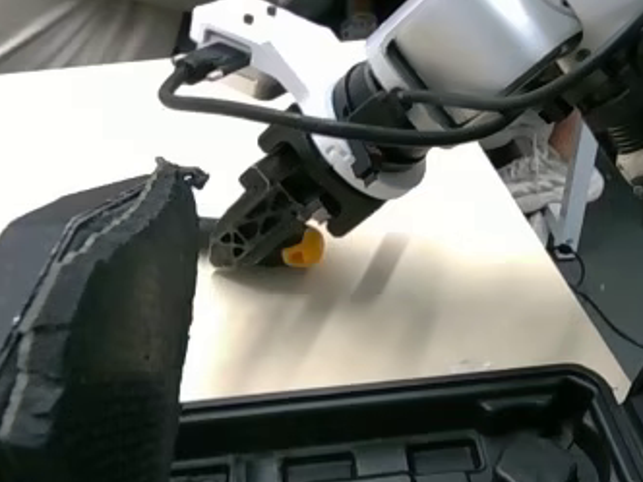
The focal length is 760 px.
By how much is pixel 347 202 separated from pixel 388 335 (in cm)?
6.8

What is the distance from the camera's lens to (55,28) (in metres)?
0.862

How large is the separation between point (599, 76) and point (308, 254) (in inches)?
7.10

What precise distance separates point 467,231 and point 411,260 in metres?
0.047

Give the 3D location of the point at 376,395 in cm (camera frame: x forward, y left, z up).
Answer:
(28.0, -2.0, -5.7)

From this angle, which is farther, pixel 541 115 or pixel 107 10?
pixel 107 10

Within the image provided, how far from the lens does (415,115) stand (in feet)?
1.017

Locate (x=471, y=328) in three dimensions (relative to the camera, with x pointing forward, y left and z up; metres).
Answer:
(0.365, -0.073, -0.042)

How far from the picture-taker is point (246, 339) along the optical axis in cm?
37.0

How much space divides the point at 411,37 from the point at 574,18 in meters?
0.064

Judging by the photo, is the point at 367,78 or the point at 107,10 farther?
the point at 107,10

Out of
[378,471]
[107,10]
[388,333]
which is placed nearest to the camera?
[378,471]

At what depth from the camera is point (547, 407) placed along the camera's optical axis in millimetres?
281

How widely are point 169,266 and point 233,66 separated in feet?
0.841

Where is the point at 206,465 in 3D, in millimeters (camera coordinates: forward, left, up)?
(274, 41, -80)

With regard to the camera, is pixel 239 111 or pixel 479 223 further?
pixel 479 223

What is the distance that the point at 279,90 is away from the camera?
13.60 inches

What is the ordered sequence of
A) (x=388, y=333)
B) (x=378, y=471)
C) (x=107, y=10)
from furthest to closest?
(x=107, y=10) → (x=388, y=333) → (x=378, y=471)

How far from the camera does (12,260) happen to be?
0.070 meters

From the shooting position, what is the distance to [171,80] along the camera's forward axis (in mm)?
330

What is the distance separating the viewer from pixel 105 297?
0.228 feet

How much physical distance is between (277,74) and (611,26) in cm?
13.6

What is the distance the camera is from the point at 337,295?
39.7 centimetres
